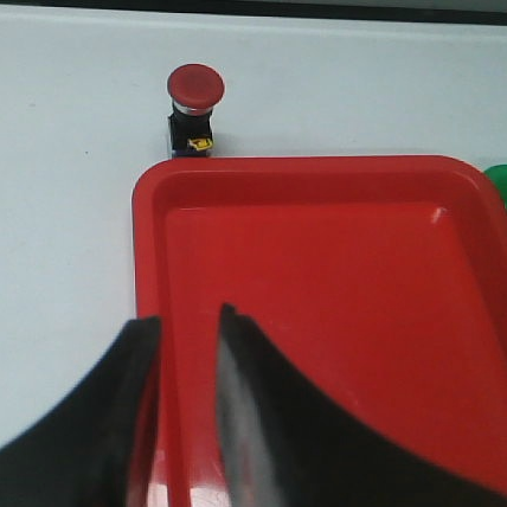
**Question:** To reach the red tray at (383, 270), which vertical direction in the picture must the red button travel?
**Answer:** down

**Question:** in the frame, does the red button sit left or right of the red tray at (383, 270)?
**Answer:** left

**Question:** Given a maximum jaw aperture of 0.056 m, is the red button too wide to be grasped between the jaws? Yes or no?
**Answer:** no

